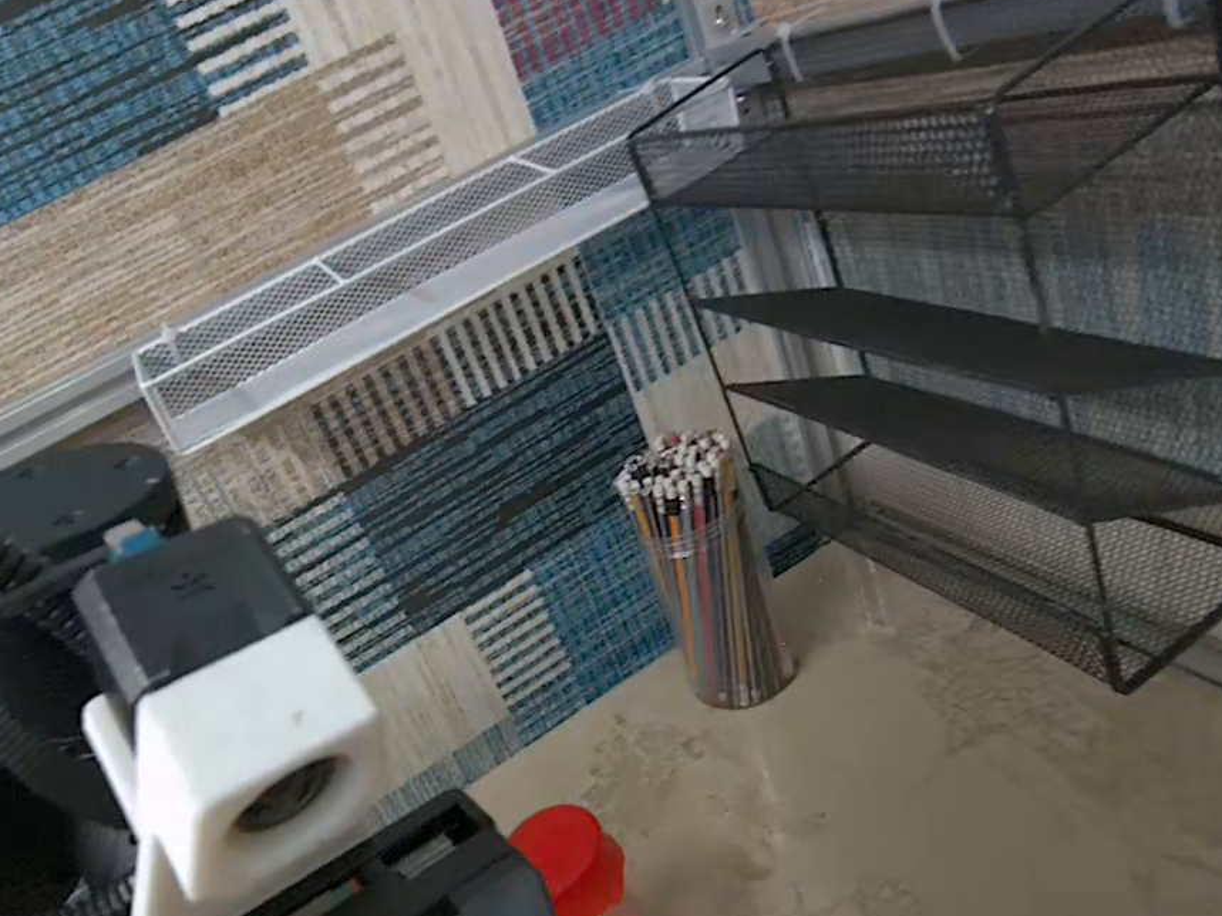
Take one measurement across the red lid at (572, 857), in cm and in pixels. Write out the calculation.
Physical size ≈ 6.4 cm
Edges: (544, 810), (605, 912)
Size in the image = sqrt((605 - 544)^2 + (912 - 810)^2) = 119 px
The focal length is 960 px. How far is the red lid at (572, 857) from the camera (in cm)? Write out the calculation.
Depth = focal length * physical size / size in the image = 960 * 6.4 / 119 = 51.6 cm
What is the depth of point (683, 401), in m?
0.85
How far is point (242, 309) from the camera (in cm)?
66.7
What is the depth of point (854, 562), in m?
0.82
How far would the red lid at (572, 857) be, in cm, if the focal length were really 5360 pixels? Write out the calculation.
Depth = focal length * physical size / size in the image = 5360 * 6.4 / 119 = 288.3 cm
